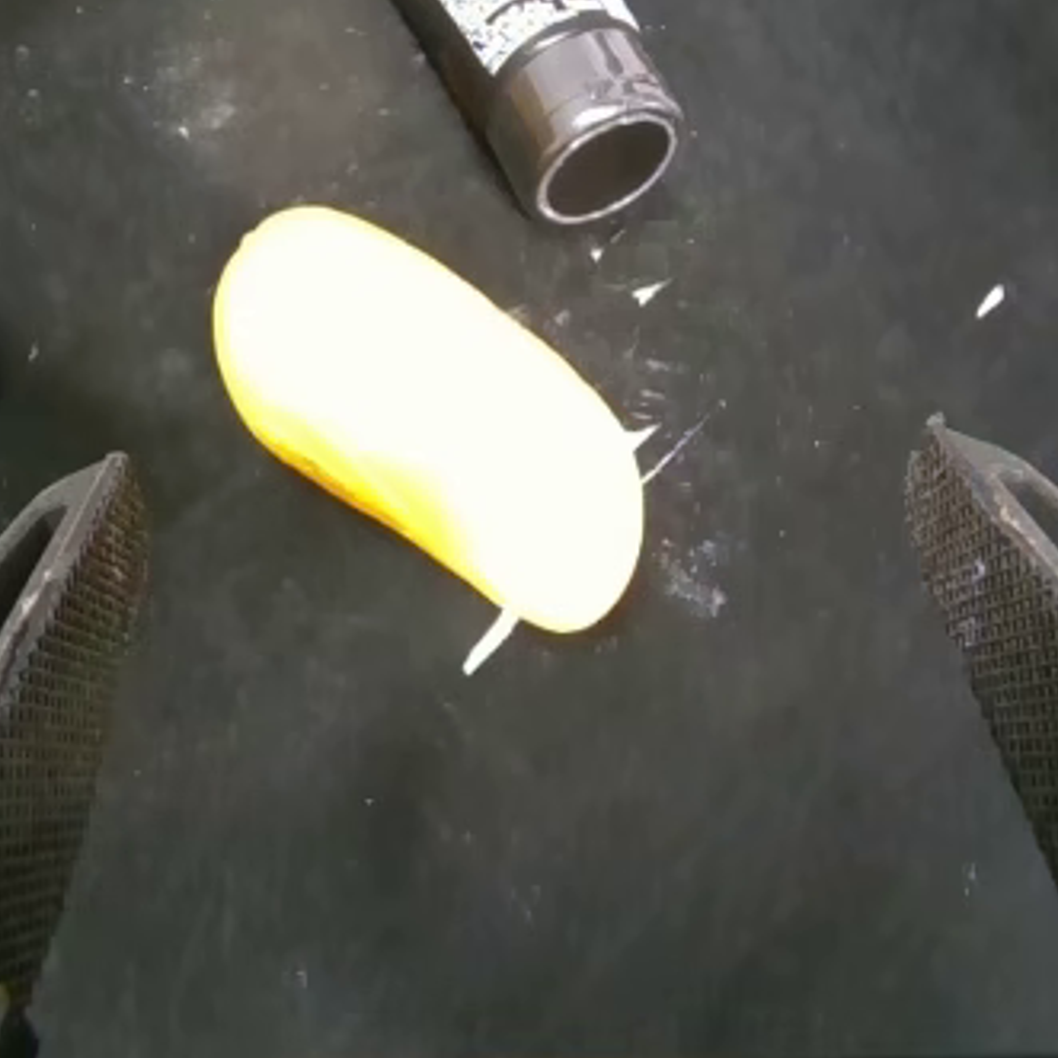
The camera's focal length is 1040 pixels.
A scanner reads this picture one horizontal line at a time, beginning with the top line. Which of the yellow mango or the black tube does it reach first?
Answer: The black tube.
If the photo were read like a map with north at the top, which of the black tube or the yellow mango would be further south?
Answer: The yellow mango.
